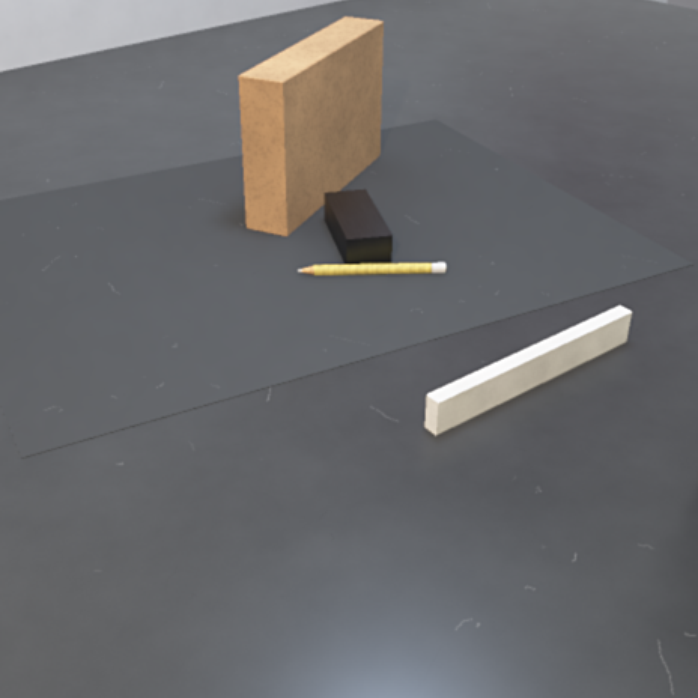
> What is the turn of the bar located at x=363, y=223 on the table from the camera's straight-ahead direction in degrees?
Approx. 13 degrees.
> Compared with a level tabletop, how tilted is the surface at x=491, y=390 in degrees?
Approx. 90 degrees.
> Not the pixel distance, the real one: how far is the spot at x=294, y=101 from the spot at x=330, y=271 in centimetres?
Approx. 12.3 cm.
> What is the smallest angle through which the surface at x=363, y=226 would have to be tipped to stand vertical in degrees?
Approx. 90 degrees.
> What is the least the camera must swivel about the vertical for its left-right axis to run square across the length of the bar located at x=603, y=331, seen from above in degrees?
Approx. 52 degrees.
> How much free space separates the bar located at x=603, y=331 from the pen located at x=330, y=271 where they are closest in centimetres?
Approx. 12.1 cm.
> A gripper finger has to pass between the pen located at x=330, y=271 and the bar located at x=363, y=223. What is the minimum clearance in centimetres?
Approx. 0.4 cm.
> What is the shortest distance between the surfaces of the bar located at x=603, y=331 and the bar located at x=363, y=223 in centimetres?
Approx. 15.5 cm.
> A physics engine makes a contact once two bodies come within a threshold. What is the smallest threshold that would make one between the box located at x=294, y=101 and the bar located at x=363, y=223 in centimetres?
Approx. 1.2 cm.
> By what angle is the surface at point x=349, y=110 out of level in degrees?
Approx. 90 degrees.
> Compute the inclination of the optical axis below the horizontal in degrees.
Approx. 33 degrees.
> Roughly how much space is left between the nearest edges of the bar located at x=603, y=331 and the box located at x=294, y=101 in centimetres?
Approx. 23.4 cm.
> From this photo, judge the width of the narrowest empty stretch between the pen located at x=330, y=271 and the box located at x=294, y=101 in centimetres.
Approx. 5.9 cm.
